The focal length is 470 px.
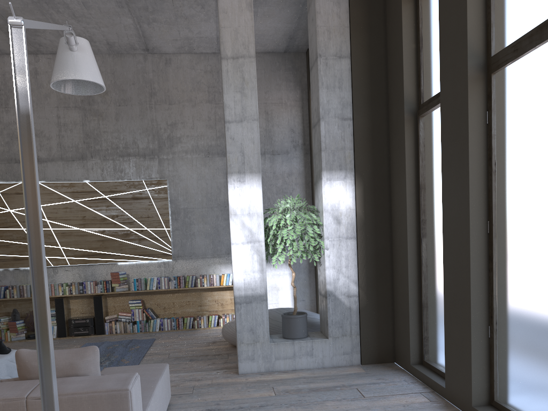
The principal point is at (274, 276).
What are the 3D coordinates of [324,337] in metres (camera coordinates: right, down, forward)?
(0.64, 0.78, 6.00)

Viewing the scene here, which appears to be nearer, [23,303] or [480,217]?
[480,217]

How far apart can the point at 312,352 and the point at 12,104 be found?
277 inches

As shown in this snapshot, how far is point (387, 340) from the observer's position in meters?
5.97

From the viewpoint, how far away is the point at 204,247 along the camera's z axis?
8995mm

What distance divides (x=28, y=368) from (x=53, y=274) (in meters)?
6.10

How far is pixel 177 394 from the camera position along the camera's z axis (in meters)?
5.16

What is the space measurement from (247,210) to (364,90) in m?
2.03

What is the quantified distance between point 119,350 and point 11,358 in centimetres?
194

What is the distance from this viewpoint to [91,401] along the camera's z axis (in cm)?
291

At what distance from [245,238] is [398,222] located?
6.06 feet

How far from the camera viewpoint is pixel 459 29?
3.98 meters

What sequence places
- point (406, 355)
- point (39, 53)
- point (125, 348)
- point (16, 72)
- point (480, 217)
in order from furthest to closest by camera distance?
point (39, 53)
point (125, 348)
point (406, 355)
point (480, 217)
point (16, 72)

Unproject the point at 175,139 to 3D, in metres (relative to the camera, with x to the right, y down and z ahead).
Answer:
(-1.85, -2.56, 8.78)

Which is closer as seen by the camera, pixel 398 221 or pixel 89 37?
pixel 398 221

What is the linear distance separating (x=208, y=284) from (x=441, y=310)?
480 centimetres

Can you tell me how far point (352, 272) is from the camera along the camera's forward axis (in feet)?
19.2

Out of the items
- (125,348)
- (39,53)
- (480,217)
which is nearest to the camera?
(480,217)

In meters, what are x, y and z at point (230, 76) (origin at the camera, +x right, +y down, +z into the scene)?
(-0.51, -2.34, 5.51)

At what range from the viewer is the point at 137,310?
8.68m

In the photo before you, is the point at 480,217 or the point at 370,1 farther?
the point at 370,1

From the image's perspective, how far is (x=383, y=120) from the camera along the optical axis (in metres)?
5.74

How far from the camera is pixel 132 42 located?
808 centimetres
